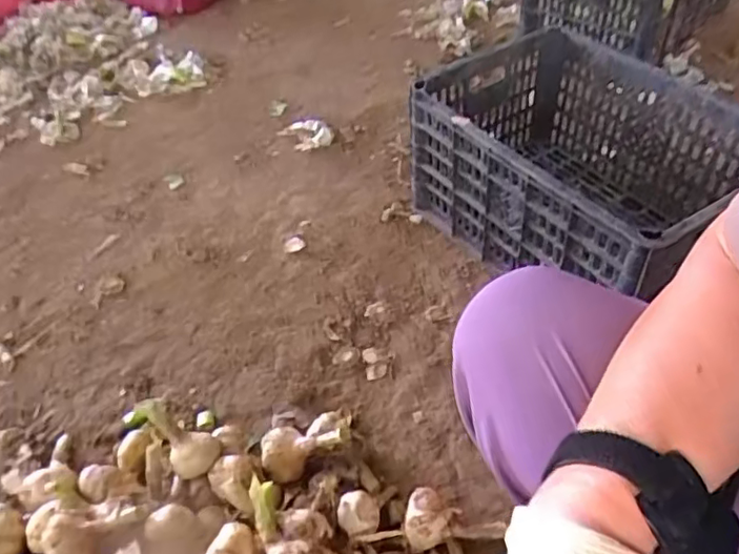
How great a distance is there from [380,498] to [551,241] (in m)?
0.364

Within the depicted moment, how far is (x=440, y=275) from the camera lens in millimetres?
914

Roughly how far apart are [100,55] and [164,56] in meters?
0.144

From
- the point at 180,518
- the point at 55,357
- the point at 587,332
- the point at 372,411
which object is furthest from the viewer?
the point at 55,357

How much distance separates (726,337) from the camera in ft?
0.984

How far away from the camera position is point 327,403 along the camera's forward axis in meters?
0.766

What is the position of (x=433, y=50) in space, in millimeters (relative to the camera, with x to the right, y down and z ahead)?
(147, -516, 1415)

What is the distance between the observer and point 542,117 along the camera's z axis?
1.040 metres

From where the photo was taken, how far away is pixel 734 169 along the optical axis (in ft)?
2.601

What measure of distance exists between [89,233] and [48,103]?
0.446 meters

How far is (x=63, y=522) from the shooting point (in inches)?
23.28

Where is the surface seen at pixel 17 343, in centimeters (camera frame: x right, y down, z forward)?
(-48.7, 9.2, 86.6)

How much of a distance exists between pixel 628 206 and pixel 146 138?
2.827ft

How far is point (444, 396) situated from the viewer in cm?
76.0

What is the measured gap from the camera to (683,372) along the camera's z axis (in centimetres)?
29.9

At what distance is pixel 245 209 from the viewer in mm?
1028

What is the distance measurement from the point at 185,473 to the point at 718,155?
2.471ft

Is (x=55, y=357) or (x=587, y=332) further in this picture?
(x=55, y=357)

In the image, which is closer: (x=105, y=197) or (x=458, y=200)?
(x=458, y=200)

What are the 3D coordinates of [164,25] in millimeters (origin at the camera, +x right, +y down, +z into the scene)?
(-474, -581, 1443)

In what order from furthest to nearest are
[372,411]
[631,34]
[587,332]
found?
[631,34], [372,411], [587,332]

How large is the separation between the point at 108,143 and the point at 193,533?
844 mm

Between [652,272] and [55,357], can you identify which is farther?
[55,357]
